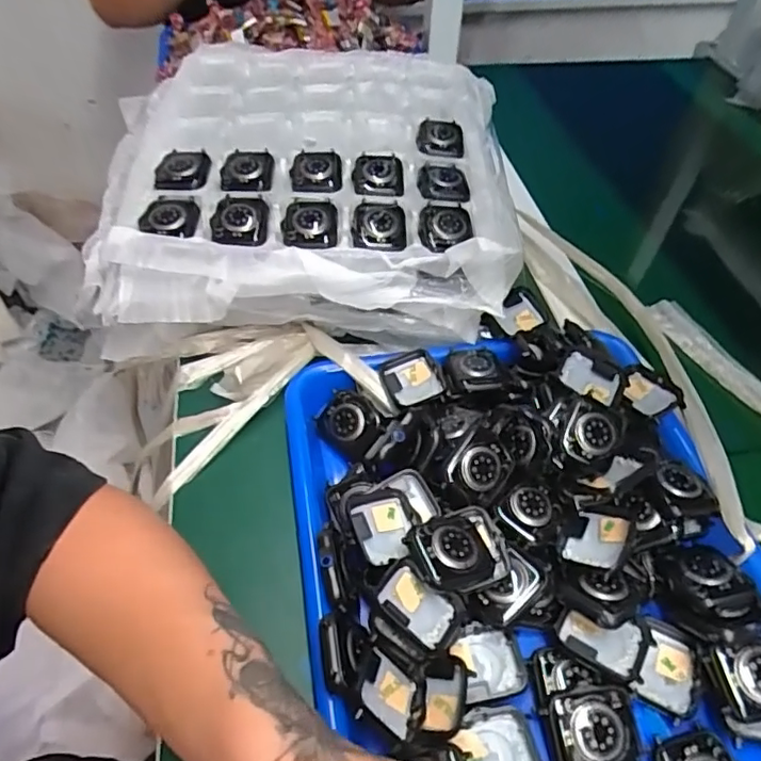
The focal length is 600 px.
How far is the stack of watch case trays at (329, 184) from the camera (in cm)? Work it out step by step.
Edge pixels: (82, 252), (521, 249)
True span: about 38.4 cm
Span in the image = sqrt((521 - 82)^2 + (252 - 249)^2) = 439 px
Depth = focal length * true span / span in the image = 600 * 38.4 / 439 = 52.5 cm
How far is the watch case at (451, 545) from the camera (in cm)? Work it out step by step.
Edge pixels: (417, 565), (502, 534)
True span: about 4.8 cm
Span in the image = sqrt((502 - 417)^2 + (565 - 534)^2) = 90 px
Depth = focal length * true span / span in the image = 600 * 4.8 / 90 = 32.0 cm
